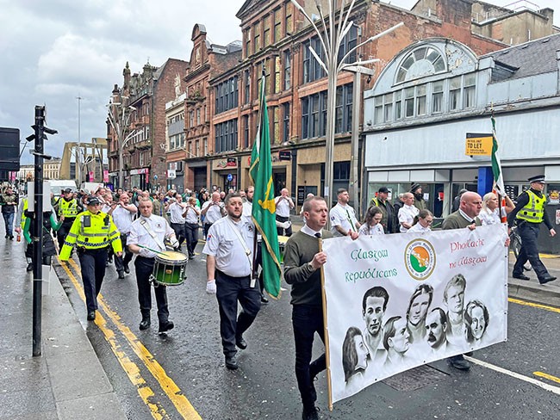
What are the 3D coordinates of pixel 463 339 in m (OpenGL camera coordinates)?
(1.86, -1.31, -4.59)

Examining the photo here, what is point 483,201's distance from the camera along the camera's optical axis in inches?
330

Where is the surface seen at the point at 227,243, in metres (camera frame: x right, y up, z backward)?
(-0.57, -0.36, -4.94)

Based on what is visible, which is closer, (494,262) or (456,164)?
(494,262)

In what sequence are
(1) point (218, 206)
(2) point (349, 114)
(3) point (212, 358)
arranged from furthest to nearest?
(2) point (349, 114), (1) point (218, 206), (3) point (212, 358)

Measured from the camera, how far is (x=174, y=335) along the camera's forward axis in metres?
5.93

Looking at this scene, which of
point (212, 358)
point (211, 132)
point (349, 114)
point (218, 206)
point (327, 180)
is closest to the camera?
point (212, 358)

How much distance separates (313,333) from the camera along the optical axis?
372 centimetres

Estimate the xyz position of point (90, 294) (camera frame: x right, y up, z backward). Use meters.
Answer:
(-2.75, -1.24, -6.63)

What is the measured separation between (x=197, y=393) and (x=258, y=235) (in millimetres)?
1715

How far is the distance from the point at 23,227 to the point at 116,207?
1.97 metres

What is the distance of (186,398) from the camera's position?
13.6ft

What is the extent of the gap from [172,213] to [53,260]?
10.7 ft

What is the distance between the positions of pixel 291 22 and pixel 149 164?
32.6 metres

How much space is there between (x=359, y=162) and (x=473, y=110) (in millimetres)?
7165

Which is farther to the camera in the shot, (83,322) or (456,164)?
(456,164)

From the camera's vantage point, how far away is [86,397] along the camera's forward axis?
12.8 feet

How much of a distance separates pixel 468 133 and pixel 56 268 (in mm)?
14718

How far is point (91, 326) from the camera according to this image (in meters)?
6.31

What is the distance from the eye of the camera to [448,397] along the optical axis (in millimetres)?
4086

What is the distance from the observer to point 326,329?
348 centimetres

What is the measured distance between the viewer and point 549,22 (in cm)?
2895

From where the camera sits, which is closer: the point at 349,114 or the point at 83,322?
the point at 83,322
